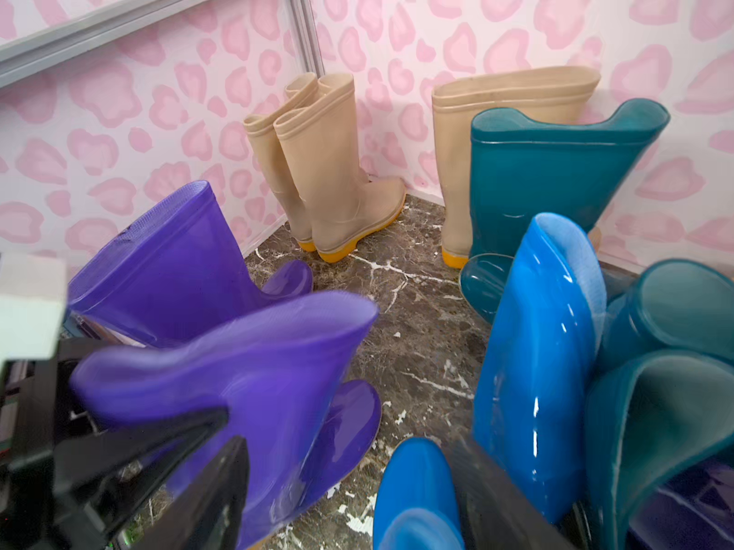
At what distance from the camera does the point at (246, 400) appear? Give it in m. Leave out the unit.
0.18
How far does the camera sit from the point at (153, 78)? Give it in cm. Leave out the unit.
47
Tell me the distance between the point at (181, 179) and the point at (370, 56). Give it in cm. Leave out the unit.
42
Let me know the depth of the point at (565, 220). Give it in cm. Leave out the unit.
22
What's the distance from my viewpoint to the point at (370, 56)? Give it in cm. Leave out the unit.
59
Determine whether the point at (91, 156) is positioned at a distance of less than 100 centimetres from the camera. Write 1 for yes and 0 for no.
1
